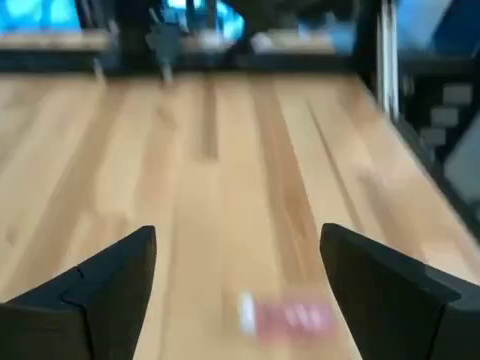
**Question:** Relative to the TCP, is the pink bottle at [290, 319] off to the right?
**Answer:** Yep.

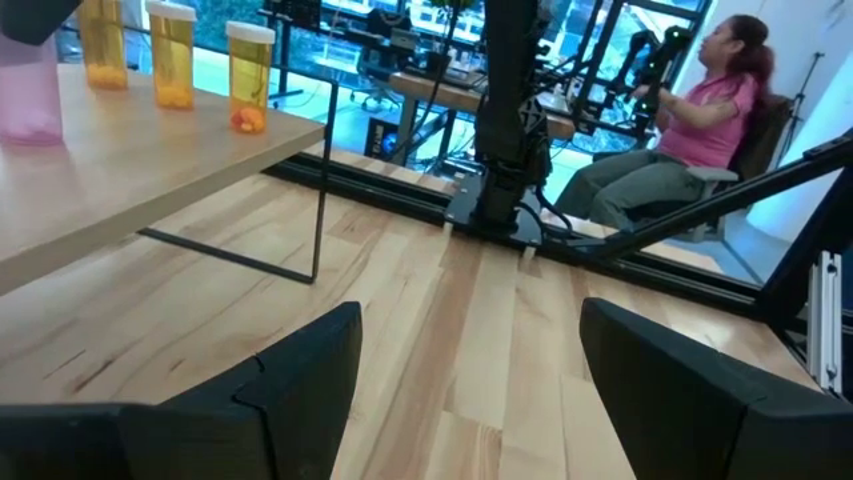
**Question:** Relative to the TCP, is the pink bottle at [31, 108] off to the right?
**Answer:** Nope.

